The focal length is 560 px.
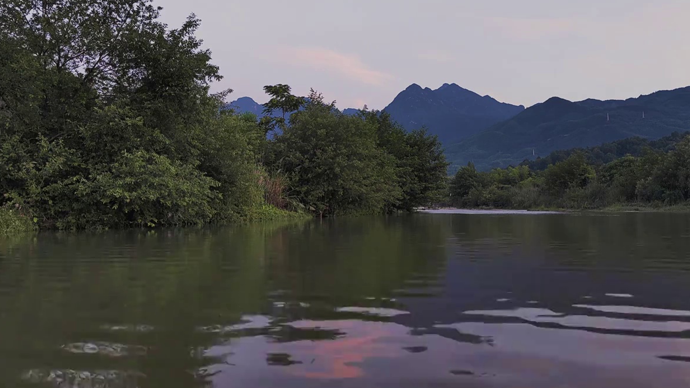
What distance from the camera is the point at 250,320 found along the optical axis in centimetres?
428

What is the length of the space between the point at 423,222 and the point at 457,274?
19686 mm

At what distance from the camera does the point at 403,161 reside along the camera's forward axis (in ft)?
156

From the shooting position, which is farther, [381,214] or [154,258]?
[381,214]

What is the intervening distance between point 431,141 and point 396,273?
1764 inches

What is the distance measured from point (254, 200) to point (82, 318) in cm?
2026

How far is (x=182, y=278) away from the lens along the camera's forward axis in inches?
257

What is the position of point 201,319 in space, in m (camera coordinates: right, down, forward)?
(-1.10, 0.96, 4.32)

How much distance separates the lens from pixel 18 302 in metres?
5.05

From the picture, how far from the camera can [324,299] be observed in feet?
17.1

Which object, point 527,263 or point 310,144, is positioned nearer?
point 527,263

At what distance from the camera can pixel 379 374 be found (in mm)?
2956

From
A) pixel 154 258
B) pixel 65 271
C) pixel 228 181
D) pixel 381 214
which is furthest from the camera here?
pixel 381 214

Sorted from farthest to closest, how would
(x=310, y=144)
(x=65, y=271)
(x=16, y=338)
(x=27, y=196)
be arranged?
(x=310, y=144) → (x=27, y=196) → (x=65, y=271) → (x=16, y=338)

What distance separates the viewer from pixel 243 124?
2790cm

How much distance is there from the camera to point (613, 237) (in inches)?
540

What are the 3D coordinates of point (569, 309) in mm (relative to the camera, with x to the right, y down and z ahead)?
(1896, 982, 4766)

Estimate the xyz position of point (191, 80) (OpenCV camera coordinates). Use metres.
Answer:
(-4.99, -3.70, 18.33)

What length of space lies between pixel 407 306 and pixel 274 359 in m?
1.86

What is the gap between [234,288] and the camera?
19.0 ft

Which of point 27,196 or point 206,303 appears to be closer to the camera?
point 206,303

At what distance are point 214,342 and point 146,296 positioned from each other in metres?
2.01

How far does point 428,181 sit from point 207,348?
156ft
